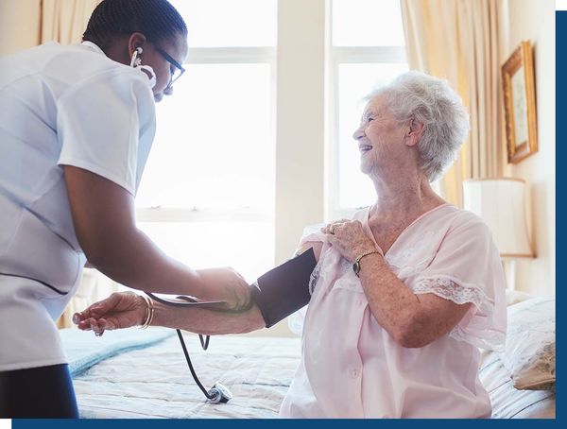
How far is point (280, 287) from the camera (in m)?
1.292
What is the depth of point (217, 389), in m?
1.287
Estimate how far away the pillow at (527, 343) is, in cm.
138.6
